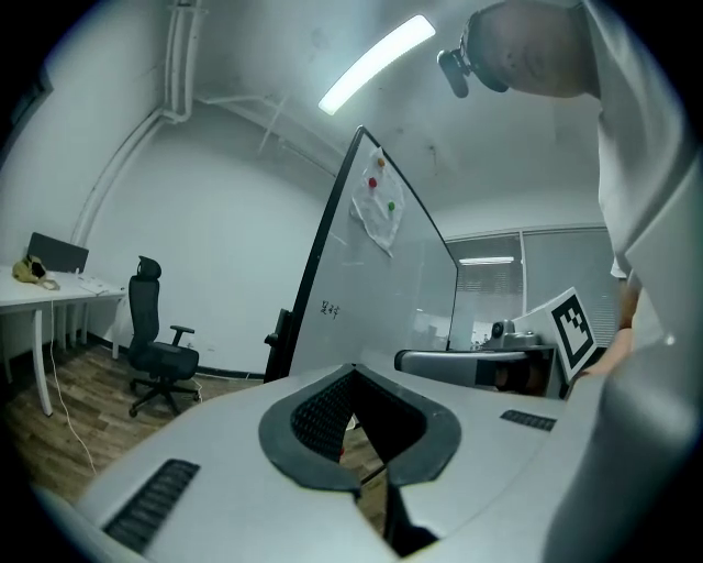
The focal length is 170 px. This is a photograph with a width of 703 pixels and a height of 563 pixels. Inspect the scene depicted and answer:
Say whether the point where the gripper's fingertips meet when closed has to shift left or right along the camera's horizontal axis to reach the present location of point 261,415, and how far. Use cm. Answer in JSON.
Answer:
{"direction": "left", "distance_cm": 4.2}

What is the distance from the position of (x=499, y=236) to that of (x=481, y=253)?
0.28m

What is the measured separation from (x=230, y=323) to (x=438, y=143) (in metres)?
3.67

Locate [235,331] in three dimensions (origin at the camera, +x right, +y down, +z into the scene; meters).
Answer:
(-1.425, 0.606, 1.764)

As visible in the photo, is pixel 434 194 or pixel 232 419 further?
pixel 434 194

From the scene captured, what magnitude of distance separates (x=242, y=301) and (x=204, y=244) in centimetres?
81.1

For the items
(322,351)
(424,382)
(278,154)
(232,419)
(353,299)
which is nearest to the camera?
(232,419)

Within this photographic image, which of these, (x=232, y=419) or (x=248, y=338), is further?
(x=248, y=338)

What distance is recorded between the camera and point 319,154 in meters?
2.25

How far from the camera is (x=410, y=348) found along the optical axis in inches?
24.70

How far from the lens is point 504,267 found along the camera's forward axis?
4.530 ft

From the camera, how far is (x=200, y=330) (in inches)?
58.44

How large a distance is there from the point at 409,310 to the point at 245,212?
2.20 metres

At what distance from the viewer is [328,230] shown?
341 millimetres

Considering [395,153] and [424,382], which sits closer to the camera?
[424,382]

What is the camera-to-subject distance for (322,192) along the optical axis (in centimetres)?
257.7

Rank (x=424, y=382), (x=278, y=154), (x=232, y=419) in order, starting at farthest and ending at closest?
(x=278, y=154) → (x=424, y=382) → (x=232, y=419)

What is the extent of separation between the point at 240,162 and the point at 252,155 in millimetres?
215

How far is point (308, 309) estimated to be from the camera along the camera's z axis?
12.35 inches

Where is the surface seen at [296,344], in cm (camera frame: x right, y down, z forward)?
(-10.4, 11.8, 29.5)

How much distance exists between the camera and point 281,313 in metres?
0.28

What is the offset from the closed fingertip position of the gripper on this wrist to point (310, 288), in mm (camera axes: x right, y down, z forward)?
(-87, -41, 206)

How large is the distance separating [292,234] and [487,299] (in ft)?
8.41

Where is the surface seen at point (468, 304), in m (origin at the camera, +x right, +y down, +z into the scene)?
(1.306, 0.240, 1.616)

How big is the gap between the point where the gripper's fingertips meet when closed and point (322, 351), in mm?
257

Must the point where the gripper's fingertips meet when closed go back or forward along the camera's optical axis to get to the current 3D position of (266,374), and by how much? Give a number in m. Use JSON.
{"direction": "forward", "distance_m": 0.156}

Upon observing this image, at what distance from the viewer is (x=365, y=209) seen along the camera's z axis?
416mm
